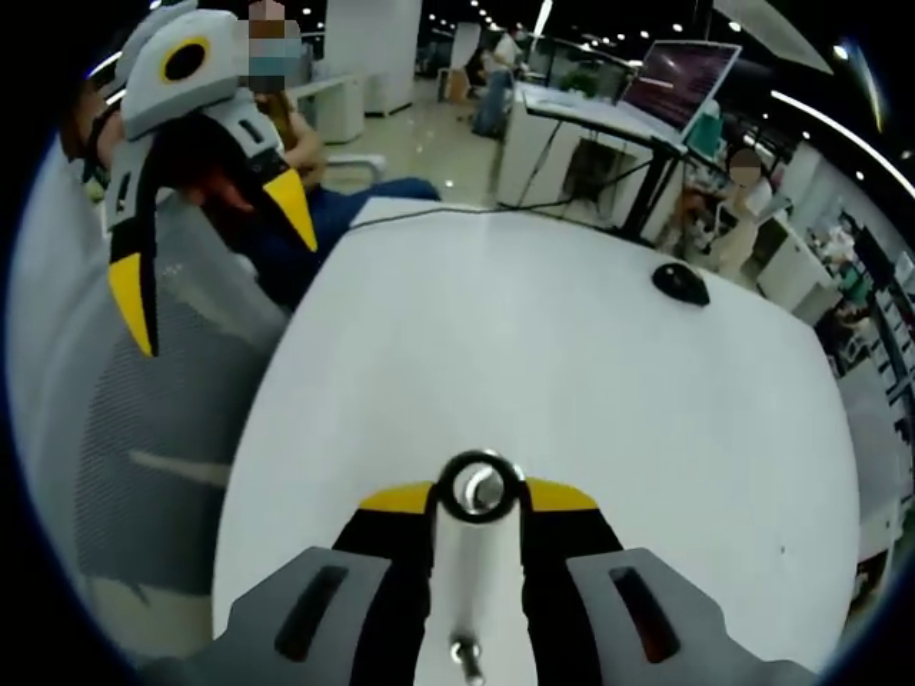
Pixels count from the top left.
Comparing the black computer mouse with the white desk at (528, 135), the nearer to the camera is the black computer mouse.
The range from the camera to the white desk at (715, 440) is 23 cm.
